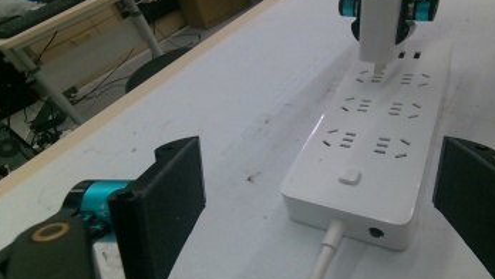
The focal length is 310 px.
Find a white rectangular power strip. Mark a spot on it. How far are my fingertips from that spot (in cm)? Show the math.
Where the fingertips would meet: pixel (318, 171), depth ≈ 11.4 cm
White rectangular power strip: pixel (353, 178), depth ≈ 20.0 cm
Forward = object depth - fingertip depth = 20.0 - 11.4 = 8.6 cm
Right of the fingertips ≈ 3.0 cm
Down from the fingertips ≈ 1.0 cm
Distance = √(forward² + right² + down²) = √(8.6² + 3.0² + 1.0²) = 9.2 cm
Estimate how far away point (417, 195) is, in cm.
18.5
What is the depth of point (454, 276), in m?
0.174
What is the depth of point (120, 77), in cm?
217.5
